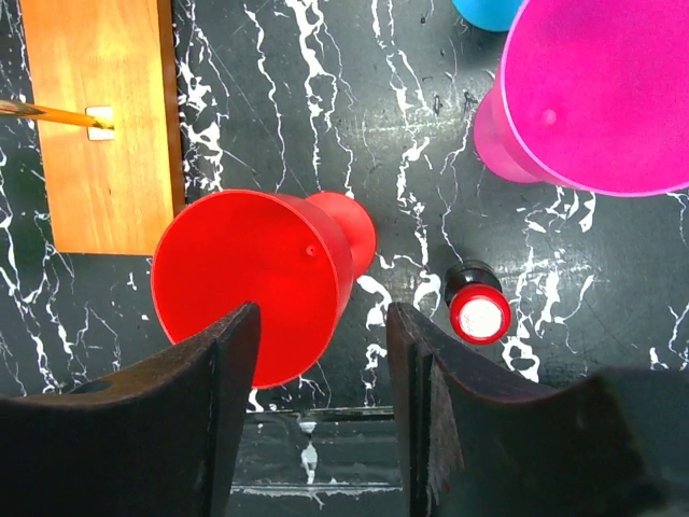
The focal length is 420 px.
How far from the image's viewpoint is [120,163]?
335mm

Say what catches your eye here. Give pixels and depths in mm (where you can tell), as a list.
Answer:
- little bottle [477,313]: 242 mm
- red wine glass [253,284]
- wine glass rack [101,119]

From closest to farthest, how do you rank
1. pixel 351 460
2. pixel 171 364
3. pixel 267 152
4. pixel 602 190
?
1. pixel 171 364
2. pixel 602 190
3. pixel 267 152
4. pixel 351 460

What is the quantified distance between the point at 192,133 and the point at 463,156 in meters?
0.213

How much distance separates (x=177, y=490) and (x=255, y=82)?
308mm

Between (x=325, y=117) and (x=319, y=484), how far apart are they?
0.312 meters

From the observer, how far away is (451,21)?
286 mm

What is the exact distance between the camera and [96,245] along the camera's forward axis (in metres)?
0.354

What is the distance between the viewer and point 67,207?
353 mm

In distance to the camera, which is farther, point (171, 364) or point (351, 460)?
point (351, 460)

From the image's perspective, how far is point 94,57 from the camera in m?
0.322

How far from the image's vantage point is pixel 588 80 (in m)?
0.206

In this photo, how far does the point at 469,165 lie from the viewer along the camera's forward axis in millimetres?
300

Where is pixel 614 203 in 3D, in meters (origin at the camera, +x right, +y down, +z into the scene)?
(0.183, -0.041, 0.286)

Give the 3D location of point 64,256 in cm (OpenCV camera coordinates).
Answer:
(-26.0, -0.5, 38.8)

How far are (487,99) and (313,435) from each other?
30.0 cm

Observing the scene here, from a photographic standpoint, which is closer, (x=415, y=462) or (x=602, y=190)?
(x=415, y=462)

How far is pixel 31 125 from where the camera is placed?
0.369 meters
